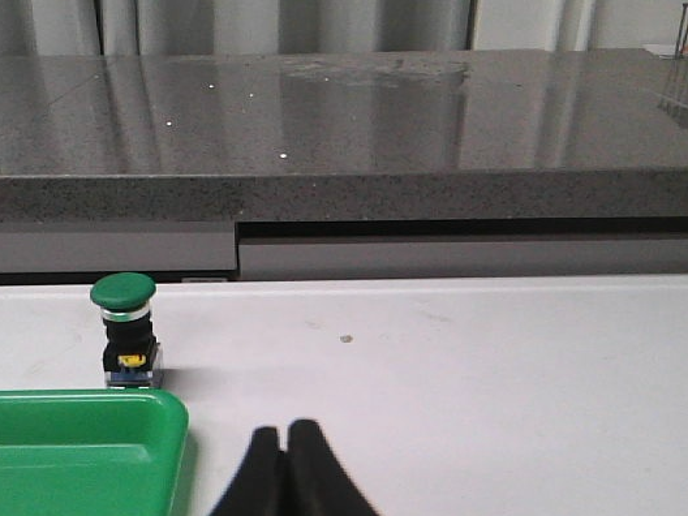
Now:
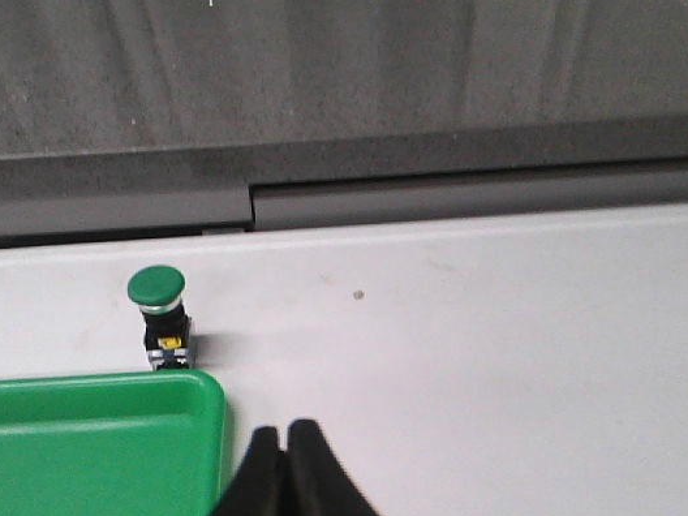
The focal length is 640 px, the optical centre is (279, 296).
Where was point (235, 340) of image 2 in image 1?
[206, 376]
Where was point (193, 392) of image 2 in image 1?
[153, 416]
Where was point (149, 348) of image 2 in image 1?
[107, 369]
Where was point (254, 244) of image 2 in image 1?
[236, 290]
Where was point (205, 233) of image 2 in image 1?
[184, 281]
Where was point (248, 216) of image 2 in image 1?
[232, 265]
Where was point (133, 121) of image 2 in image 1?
[121, 157]
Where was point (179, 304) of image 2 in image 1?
[146, 315]
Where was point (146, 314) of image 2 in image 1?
[108, 322]
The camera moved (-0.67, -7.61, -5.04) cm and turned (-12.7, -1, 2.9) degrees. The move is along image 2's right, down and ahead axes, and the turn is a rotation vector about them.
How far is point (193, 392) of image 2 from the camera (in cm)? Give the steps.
In image 1: (153, 416)
Lens distortion: small
Corrected for the turn = (153, 416) rotated by (12.7, 1, -2.9) degrees = (169, 278)
Shift in y = 278 - 392 = -114 px
Pixels from centre = 278 - 296 = -18 px
Depth = (focal length · move down - pixels from centre · move ahead) / shift = (640 · (-7.61) - (-18) · (-5.04)) / (-114) = (-4870.4 - 90.72) / (-114) = -4961.12 / (-114) = 43.5 cm
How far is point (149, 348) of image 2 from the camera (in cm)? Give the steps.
In image 1: (107, 369)
Lens distortion: small
Corrected for the turn = (107, 369) rotated by (12.7, 1, -2.9) degrees = (120, 235)
Shift in y = 235 - 348 = -113 px
Pixels from centre = 235 - 296 = -61 px
Depth = (focal length · move down - pixels from centre · move ahead) / shift = (640 · (-7.61) - (-61) · (-5.04)) / (-113) = (-4870.4 - 307.44) / (-113) = -5177.84 / (-113) = 45.8 cm
